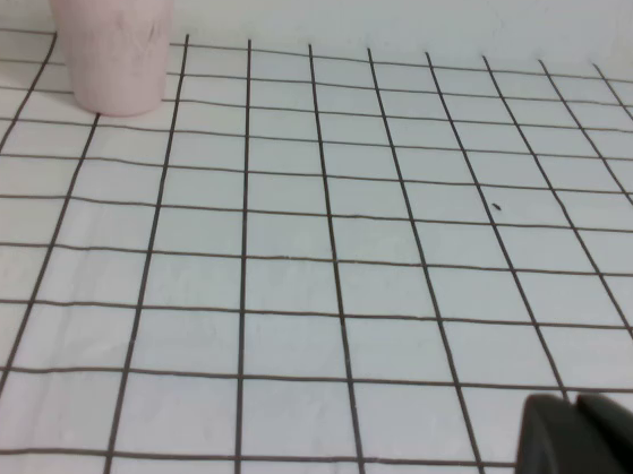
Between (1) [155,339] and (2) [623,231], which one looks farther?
(2) [623,231]

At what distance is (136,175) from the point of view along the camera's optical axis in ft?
1.33

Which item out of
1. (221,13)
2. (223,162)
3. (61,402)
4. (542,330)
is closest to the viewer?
(61,402)

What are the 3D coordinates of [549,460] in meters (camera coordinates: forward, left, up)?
(0.096, -0.032, -0.031)

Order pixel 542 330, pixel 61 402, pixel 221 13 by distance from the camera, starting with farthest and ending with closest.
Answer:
pixel 221 13 > pixel 542 330 > pixel 61 402

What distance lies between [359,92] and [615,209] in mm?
193

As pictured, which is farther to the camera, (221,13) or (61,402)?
(221,13)

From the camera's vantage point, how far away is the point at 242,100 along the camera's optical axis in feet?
1.58

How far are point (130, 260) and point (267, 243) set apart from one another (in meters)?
0.07

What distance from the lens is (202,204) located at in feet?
1.30

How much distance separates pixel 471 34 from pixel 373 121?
13.7cm

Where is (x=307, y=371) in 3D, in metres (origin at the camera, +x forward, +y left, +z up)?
(0.319, 0.004, -0.063)

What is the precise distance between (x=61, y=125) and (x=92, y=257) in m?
0.12

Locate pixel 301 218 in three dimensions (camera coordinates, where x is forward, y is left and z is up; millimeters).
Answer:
(399, 9, 11)

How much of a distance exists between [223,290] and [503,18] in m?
0.34

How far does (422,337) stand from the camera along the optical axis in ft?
1.13

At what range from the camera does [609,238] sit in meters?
0.43

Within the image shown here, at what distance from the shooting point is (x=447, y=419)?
1.024ft

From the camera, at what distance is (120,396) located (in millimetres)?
295

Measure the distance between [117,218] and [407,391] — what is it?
18.3 cm

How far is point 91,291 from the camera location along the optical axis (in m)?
0.34

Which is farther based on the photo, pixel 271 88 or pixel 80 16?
pixel 271 88

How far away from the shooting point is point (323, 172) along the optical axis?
1.421 feet
